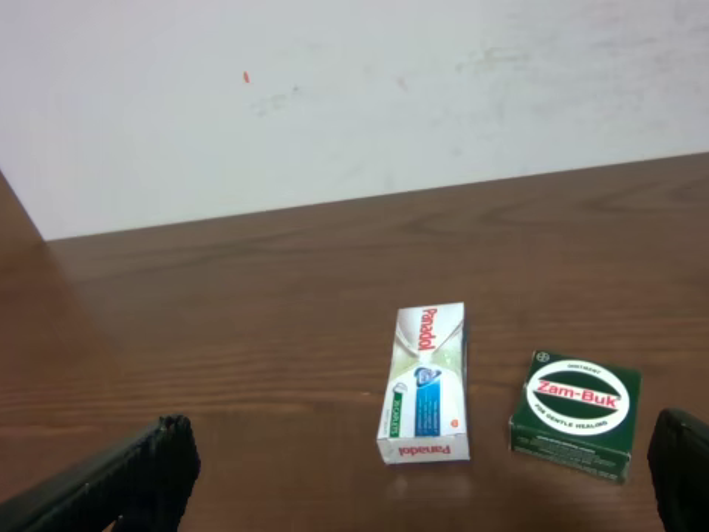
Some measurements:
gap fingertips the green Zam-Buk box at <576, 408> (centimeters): 19.8
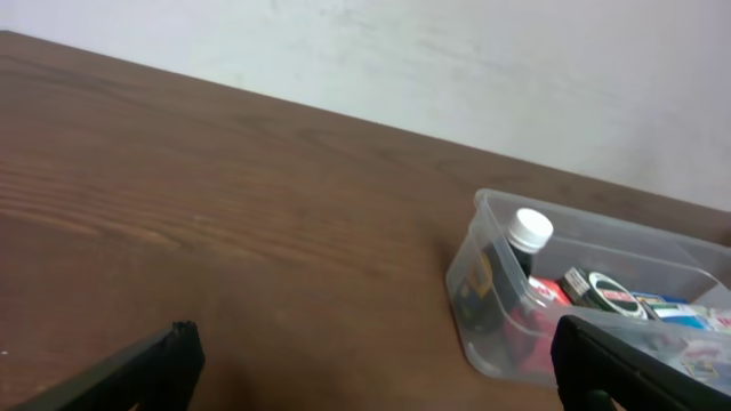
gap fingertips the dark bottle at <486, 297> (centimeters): 21.4
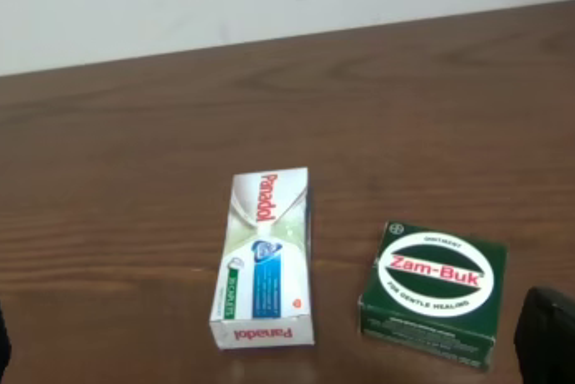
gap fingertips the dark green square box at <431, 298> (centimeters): 19.4
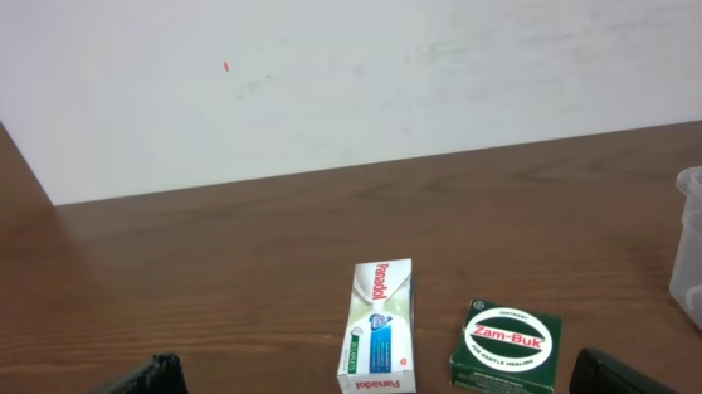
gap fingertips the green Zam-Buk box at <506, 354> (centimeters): 19.5
